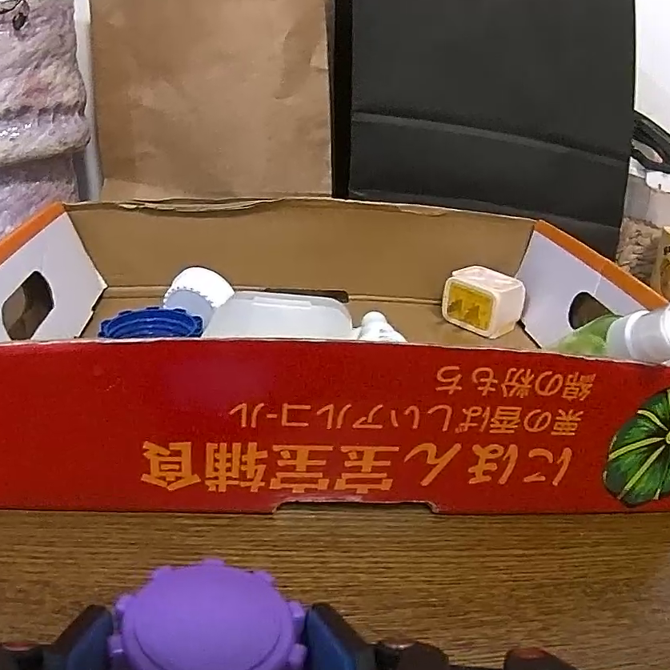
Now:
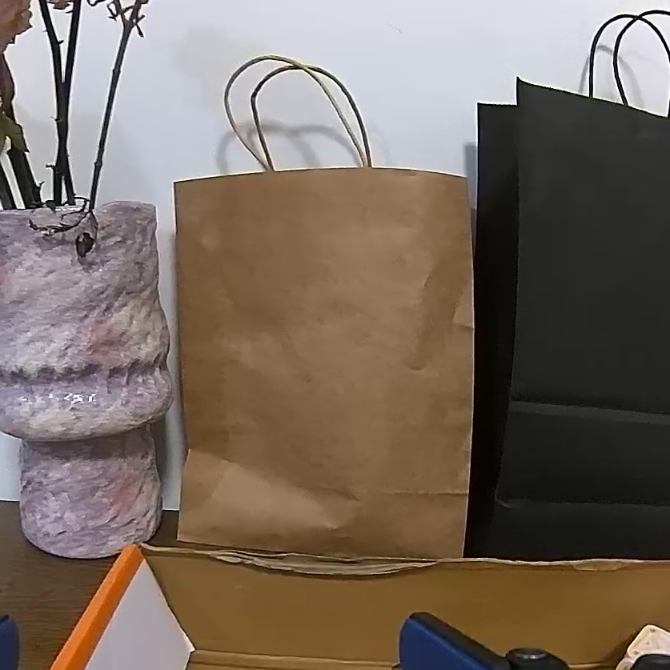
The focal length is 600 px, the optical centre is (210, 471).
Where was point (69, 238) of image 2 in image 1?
[7, 18]
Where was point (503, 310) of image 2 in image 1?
[348, 52]
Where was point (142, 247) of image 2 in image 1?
[63, 25]
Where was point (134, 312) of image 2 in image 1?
[57, 69]
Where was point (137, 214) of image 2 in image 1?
[59, 2]
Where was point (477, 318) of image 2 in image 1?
[332, 63]
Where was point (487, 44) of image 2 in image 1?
out of view
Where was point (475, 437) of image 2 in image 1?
[337, 154]
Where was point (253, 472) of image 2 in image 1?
[157, 188]
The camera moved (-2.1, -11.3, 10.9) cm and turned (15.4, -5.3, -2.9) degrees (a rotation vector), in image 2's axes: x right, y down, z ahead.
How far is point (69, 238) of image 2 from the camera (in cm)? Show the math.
In image 1: (7, 18)
Lens distortion: too large to triangulate
Depth by eye ≈ 33.2 cm
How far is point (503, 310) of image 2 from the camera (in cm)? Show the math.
In image 1: (348, 52)
Lens distortion: too large to triangulate
Depth by eye ≈ 33.1 cm
